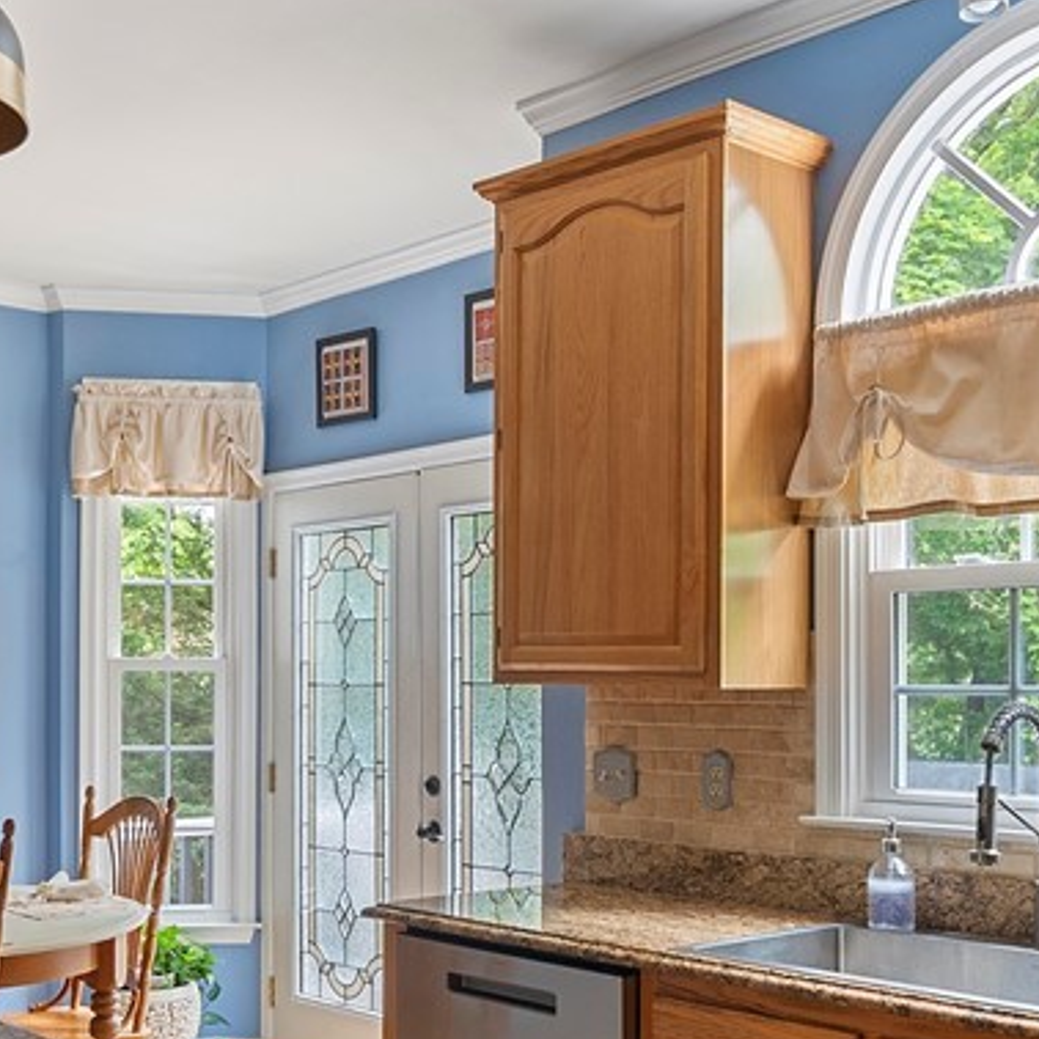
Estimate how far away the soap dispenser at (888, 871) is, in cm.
279.0
